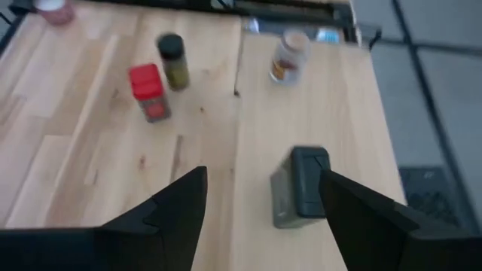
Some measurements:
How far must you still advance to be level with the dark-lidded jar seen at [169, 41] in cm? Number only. 32.7
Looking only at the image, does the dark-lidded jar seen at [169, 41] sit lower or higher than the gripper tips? higher
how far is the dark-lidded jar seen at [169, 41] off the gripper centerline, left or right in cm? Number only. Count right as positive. -12.8
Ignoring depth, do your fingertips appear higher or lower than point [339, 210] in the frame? higher
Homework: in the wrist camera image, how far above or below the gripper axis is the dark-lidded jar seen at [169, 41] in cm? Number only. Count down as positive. -6.2
